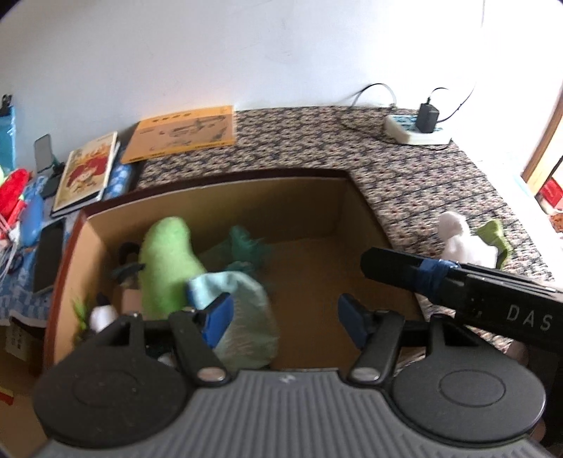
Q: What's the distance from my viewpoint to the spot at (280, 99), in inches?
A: 24.0
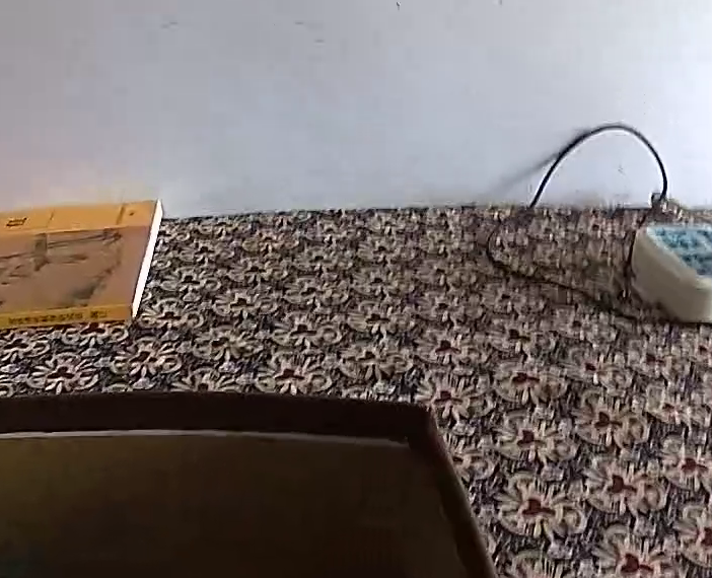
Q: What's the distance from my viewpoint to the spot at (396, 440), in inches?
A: 8.3
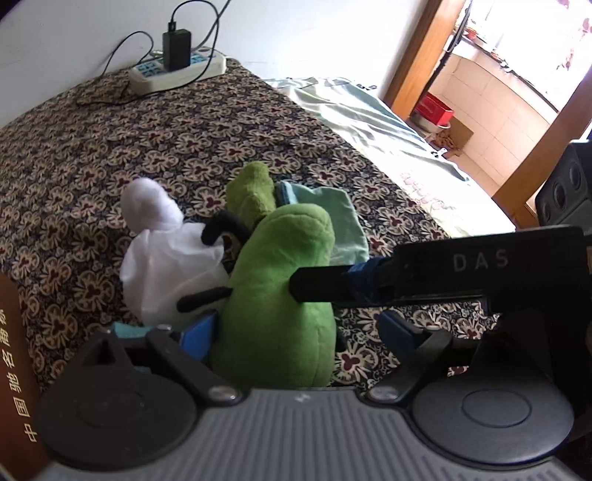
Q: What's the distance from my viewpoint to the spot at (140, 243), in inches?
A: 6.1
